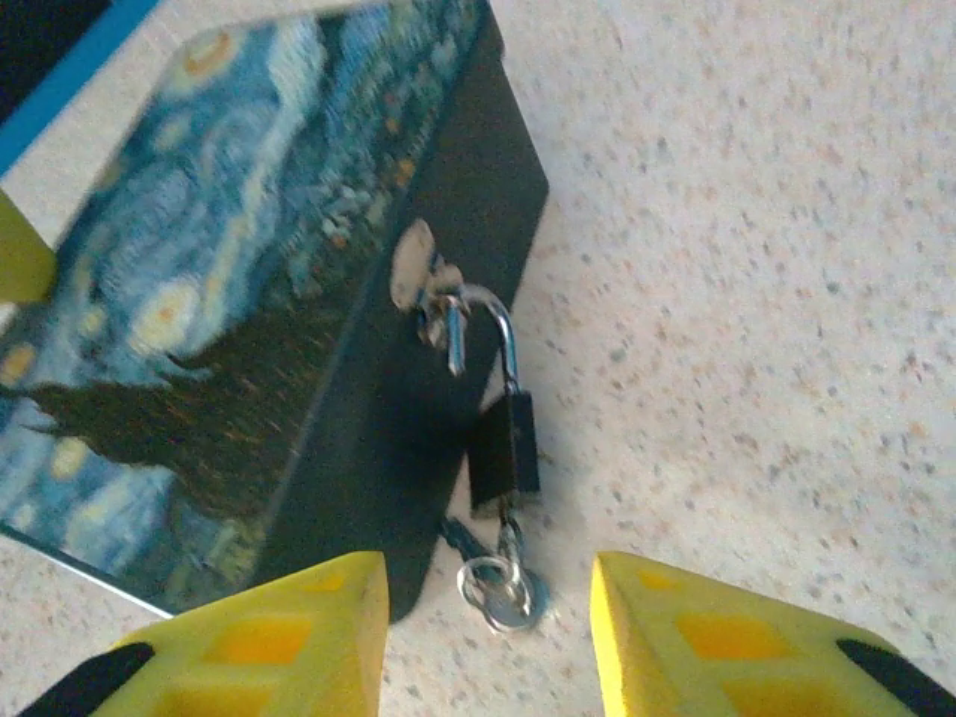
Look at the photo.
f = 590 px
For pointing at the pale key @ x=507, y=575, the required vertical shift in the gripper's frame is down.
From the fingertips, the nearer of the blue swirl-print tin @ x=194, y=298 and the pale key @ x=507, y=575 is the pale key.
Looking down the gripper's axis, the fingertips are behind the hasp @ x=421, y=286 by 7 cm.
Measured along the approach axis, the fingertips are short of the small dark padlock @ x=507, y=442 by 6 cm.
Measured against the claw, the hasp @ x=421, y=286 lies left.
